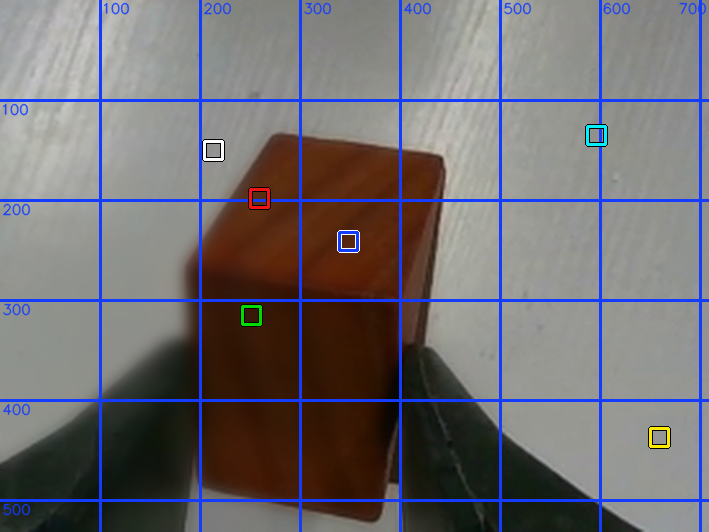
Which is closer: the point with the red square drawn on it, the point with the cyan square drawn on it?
The point with the red square drawn on it
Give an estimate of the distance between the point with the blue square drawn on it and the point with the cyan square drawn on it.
21.4 centimeters
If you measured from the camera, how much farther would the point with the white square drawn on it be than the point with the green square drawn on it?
18.7 centimeters
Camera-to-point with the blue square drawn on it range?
13.9 centimeters
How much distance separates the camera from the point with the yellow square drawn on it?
32.1 centimeters
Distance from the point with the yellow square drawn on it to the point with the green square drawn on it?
22.2 centimeters
